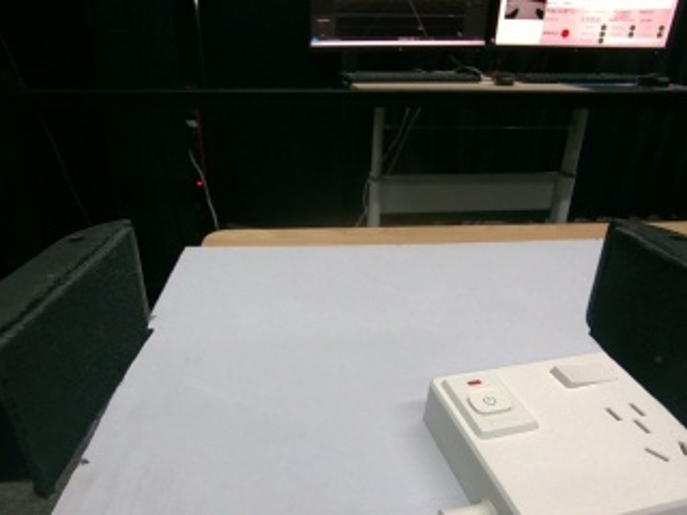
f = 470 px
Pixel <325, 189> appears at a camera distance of 82 in.
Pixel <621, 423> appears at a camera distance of 8 in.
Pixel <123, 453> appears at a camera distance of 9 in.
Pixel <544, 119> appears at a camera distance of 85 in.
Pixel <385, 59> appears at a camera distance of 73 in.
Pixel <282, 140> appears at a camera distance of 79 in.
